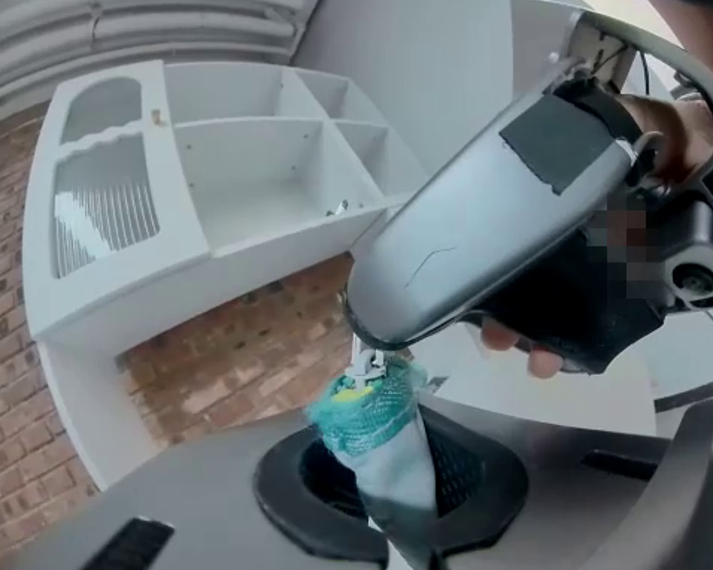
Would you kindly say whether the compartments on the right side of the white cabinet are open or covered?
Open
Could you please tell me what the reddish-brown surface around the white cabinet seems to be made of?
It seems to be made of bricks.
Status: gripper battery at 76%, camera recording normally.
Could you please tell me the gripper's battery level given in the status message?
76%
Can you tell how far the spot at pixel (x=369, y=315) is from the camera?
7 cm
Of the spot at pixel (x=190, y=255) and the spot at pixel (x=284, y=400), which sits deeper in the scene?
the spot at pixel (x=284, y=400)
Depth check: which is nearer the camera, the spot at pixel (x=248, y=167) or the spot at pixel (x=227, y=414)?
the spot at pixel (x=227, y=414)
Is the separation between the teal pouch at (x=379, y=424) and the camera under 3 cm?
no
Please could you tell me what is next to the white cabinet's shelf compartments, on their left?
A white door with glass panes
